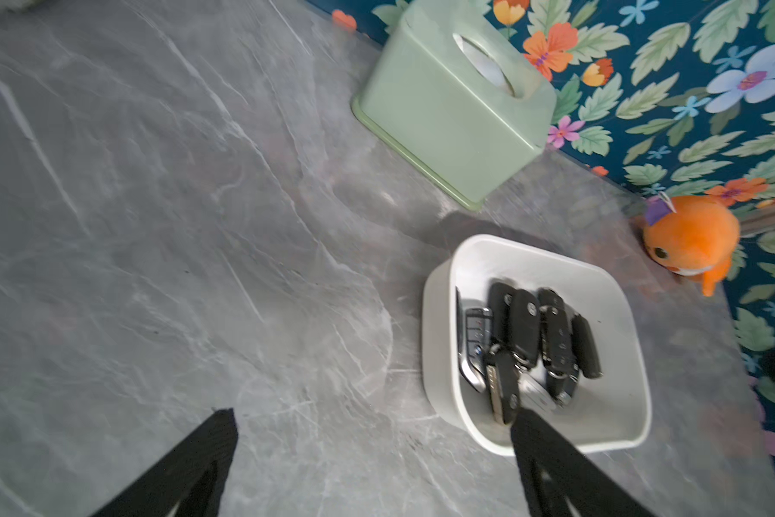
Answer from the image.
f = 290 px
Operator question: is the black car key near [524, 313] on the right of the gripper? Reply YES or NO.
YES
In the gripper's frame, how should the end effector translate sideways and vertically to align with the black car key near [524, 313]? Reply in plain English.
Shift 5.9 inches right and 3.7 inches down.
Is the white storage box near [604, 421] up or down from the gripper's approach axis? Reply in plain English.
It's down in the gripper's frame.
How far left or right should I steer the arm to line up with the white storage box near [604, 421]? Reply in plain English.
9.1 inches right, more or less.
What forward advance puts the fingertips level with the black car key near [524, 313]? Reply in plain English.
About 7.2 inches, forward only.
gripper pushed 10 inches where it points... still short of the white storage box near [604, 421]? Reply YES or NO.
NO
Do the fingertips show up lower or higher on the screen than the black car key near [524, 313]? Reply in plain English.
The fingertips are lower in the picture.
